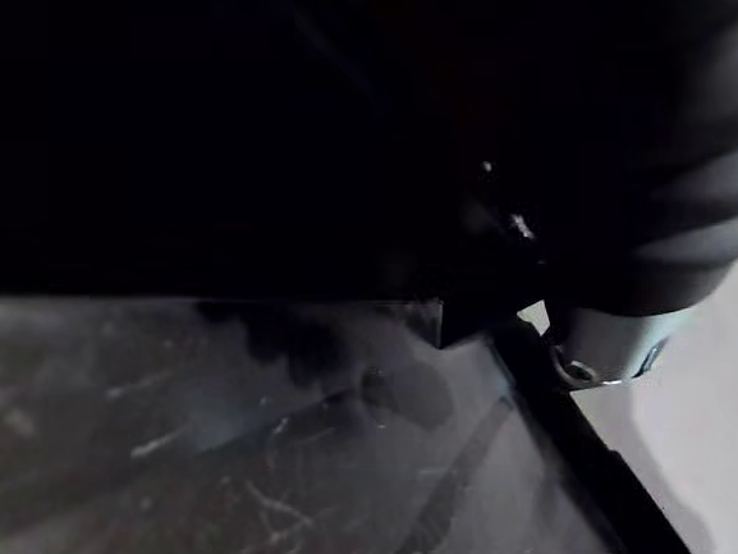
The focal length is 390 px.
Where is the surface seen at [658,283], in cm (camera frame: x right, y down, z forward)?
(6.0, 0.1, 7.8)

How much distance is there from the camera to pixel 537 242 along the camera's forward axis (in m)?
0.080

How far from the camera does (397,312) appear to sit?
83 millimetres

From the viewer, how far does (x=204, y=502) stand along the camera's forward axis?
0.128ft

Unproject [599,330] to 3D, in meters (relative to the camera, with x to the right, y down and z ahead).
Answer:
(0.058, 0.014, 0.095)

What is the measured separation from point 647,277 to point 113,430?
93 mm

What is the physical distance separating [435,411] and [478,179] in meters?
0.048

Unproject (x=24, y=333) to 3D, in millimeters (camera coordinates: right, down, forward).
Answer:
(-31, 5, 36)

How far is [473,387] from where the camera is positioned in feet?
0.306

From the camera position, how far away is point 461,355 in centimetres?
9.6

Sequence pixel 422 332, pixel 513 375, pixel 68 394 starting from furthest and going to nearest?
1. pixel 513 375
2. pixel 422 332
3. pixel 68 394

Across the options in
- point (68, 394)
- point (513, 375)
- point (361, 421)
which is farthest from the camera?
point (513, 375)

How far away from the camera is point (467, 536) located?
0.216ft

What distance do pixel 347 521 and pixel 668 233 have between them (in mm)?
74

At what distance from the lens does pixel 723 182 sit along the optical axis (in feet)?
0.199

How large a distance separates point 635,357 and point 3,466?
12.5 cm

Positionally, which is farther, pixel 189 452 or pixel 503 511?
pixel 503 511

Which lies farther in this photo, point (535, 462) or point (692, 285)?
point (535, 462)

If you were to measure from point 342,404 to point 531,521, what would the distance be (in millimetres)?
61

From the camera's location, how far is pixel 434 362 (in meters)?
0.085

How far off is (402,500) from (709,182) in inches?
2.82

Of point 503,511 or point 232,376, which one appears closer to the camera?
point 232,376

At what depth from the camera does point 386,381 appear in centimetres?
7.1
